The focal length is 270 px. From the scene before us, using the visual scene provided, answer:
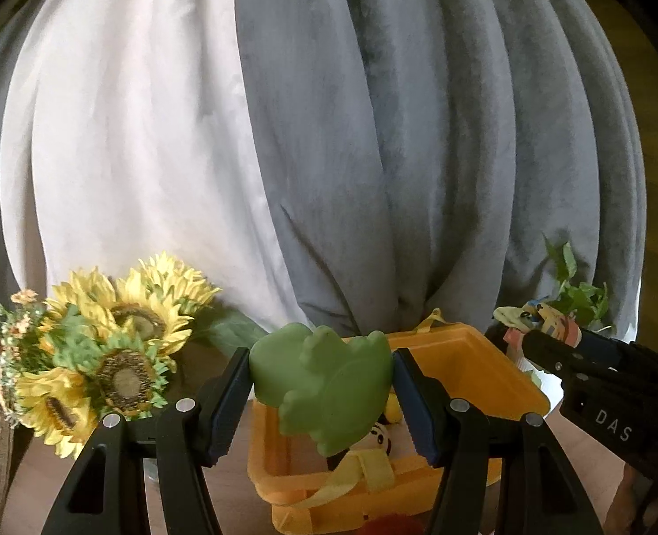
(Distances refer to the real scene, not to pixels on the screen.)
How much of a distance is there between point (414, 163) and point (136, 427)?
334mm

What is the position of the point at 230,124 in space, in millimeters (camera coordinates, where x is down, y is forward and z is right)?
(-188, 304, -126)

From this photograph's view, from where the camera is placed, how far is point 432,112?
1.038 ft

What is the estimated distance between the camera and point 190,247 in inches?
11.46

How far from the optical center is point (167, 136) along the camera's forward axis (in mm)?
237

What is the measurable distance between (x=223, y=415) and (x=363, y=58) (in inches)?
14.12

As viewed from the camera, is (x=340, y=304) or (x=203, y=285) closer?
(x=203, y=285)

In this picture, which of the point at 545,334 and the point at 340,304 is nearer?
the point at 545,334

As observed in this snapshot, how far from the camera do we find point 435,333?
0.335 meters

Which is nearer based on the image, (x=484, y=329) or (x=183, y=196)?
(x=183, y=196)

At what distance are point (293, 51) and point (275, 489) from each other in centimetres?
41.7

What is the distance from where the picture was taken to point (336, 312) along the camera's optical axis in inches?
16.08

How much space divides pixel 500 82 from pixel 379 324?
14.49 inches

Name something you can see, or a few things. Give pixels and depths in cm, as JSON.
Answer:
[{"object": "yellow strap", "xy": [360, 469], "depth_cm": 14.9}, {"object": "green soft frog-like toy", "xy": [325, 380], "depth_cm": 8.9}, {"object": "orange bin", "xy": [493, 380], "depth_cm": 26.7}]

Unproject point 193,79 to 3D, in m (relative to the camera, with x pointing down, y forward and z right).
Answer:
(-0.209, 0.219, -0.145)

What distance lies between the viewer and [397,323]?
15.03 inches

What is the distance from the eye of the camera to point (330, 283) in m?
0.390

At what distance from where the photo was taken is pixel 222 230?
0.284 meters
